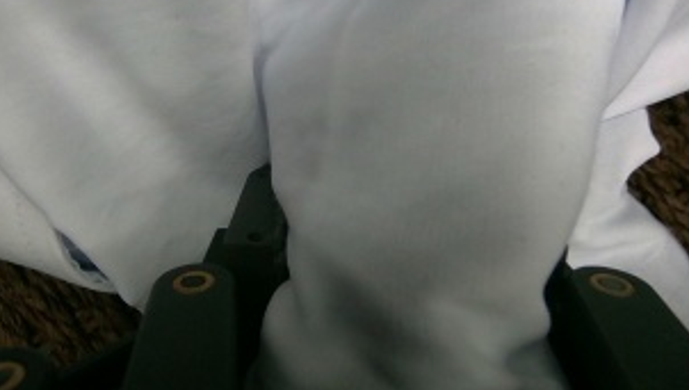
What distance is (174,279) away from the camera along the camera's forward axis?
69mm

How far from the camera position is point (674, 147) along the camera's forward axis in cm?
11.9

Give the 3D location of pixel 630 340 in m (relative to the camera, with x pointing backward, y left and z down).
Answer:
(-0.061, -0.034, 0.017)

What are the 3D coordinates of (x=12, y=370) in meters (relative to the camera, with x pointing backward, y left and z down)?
(-0.055, 0.038, 0.020)

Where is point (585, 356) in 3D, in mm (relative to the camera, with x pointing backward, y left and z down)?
(-65, -30, 21)

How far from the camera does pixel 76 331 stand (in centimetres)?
11.4

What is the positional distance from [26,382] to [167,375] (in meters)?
0.016

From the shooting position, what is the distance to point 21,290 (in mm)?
118

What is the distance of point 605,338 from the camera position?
0.061 metres

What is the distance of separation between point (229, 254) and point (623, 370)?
0.174 feet

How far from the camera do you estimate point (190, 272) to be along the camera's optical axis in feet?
0.233

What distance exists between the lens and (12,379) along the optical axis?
0.054 metres

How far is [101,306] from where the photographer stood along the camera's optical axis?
0.345 feet

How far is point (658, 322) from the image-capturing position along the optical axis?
0.064 metres
